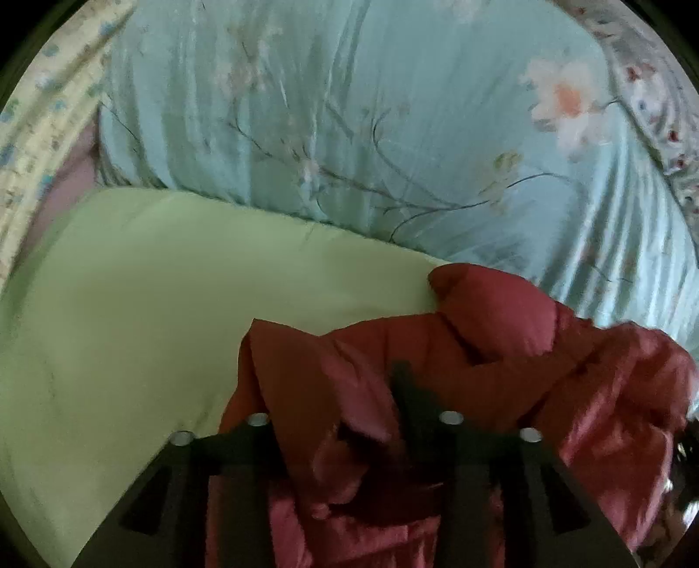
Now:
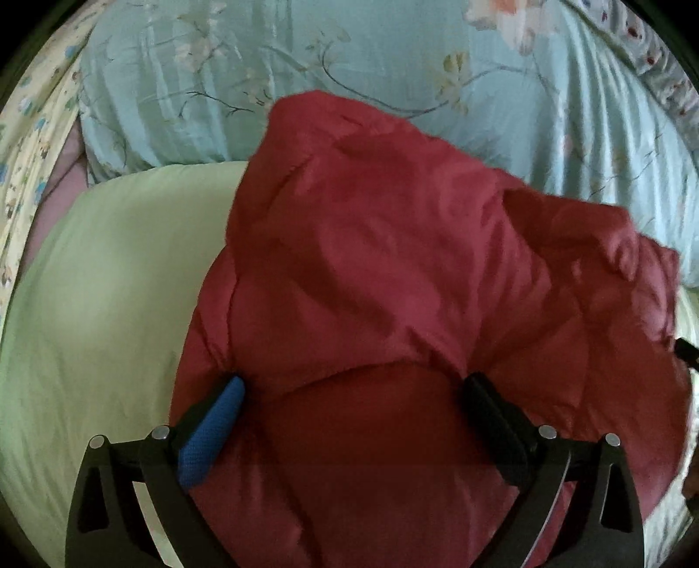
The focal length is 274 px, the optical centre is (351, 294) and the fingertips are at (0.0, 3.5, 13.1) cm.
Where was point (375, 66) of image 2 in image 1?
[427, 150]
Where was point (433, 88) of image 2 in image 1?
[477, 185]
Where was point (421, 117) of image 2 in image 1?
[457, 211]
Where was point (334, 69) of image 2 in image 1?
[384, 143]
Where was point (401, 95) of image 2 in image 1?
[445, 186]
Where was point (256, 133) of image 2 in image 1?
[284, 186]
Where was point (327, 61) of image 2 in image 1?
[379, 132]
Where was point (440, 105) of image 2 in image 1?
[479, 203]
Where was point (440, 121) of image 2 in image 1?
[475, 218]
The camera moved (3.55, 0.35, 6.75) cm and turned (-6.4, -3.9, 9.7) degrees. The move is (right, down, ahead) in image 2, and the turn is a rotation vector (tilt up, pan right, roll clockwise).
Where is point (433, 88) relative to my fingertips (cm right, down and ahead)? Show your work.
In image 1: (477, 185)
Lens distortion: too large to triangulate
Depth by eye ≈ 20.2 cm
Right of the camera ≈ 7.9 cm
Down from the camera ≈ -20.2 cm
From the fingertips = (right, down, depth) − fingertips = (7.9, -20.2, 20.2) − (0.0, 3.5, 13.1) = (7.9, -23.7, 7.1) cm
Is that point where the fingertips would close? no
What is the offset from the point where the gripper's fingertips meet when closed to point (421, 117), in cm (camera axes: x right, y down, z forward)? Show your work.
In image 1: (457, 211)
Lens distortion: too large to triangulate
Depth by eye ≈ 23.0 cm
Right of the camera ≈ 7.1 cm
Down from the camera ≈ -18.1 cm
From the fingertips = (right, down, depth) − fingertips = (7.1, -18.1, 23.0) − (0.0, 3.5, 13.1) = (7.1, -21.6, 9.9) cm
Is that point where the fingertips would close? no
